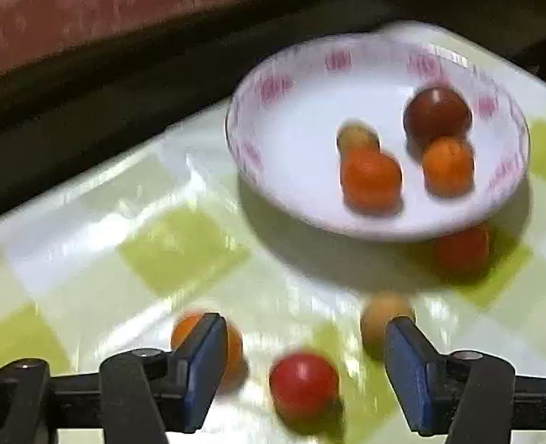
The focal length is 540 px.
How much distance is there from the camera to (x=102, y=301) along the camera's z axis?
273 millimetres

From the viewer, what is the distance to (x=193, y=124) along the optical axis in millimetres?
351

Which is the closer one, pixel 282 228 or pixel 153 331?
pixel 153 331

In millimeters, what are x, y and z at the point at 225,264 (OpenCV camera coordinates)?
(-26, 23, 289)

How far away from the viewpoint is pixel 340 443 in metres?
0.219

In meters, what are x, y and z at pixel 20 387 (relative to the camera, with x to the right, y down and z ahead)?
(-0.045, 0.029, 0.085)

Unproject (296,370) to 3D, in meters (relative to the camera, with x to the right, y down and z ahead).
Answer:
(0.009, 0.061, 0.217)

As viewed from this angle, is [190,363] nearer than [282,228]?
Yes

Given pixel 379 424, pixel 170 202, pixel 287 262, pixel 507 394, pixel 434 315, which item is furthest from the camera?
pixel 170 202

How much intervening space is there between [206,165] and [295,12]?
0.135 m

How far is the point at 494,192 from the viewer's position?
27.6 centimetres

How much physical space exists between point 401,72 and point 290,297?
190mm

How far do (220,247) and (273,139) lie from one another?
0.081 metres

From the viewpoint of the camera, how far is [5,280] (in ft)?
0.913

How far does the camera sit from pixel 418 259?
0.284 m

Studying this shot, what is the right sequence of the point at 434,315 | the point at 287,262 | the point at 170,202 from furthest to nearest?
the point at 170,202
the point at 287,262
the point at 434,315

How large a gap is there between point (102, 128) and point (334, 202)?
0.155m

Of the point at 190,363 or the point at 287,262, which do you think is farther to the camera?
the point at 287,262

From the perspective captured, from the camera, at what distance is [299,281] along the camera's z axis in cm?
28.0

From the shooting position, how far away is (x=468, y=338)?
0.818 ft

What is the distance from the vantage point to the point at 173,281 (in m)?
0.282

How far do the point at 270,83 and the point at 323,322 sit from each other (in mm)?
168

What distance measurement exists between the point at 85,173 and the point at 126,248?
76mm
